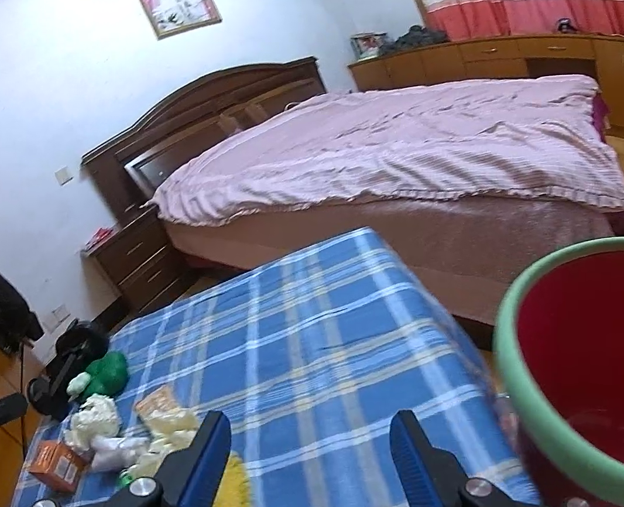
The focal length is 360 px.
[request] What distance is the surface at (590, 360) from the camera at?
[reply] 1.0 feet.
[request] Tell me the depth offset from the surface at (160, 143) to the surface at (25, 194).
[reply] -1.7 feet.
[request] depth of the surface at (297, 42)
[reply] 9.4 feet.
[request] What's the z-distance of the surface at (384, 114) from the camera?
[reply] 5.4 feet.
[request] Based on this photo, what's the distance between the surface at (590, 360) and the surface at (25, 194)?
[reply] 7.7 feet.
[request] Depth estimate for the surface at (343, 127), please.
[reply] 5.5 feet.
